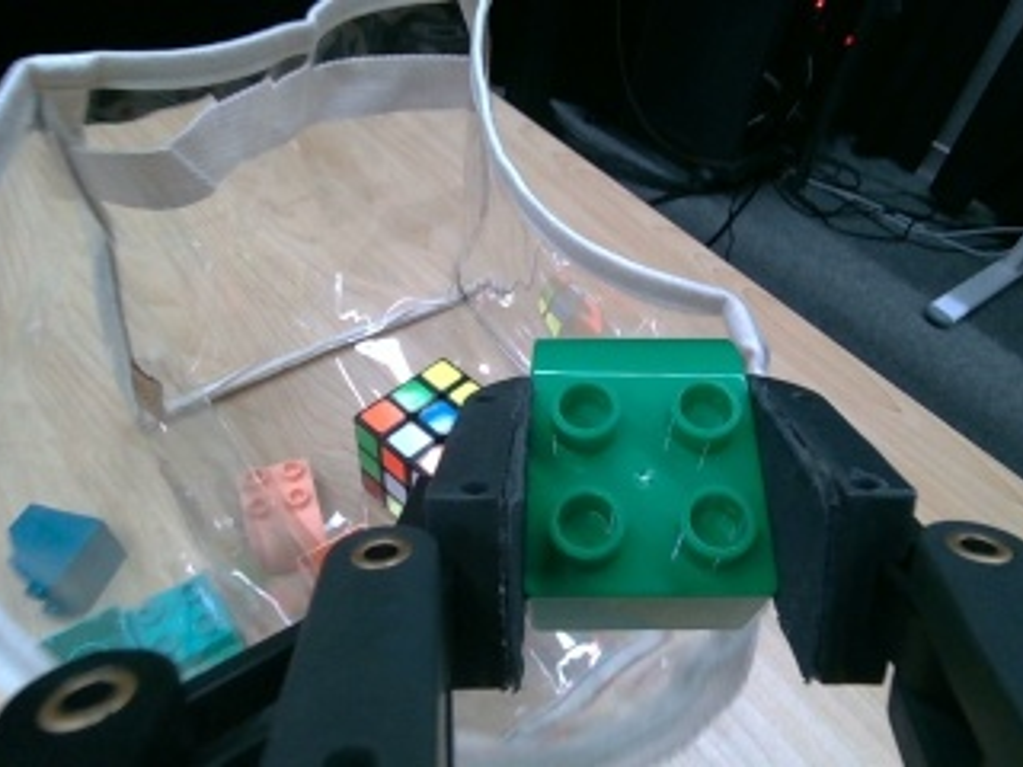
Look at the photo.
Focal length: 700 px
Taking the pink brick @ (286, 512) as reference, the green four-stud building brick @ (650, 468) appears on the right side in the photo.
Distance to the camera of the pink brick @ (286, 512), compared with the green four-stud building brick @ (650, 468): farther.
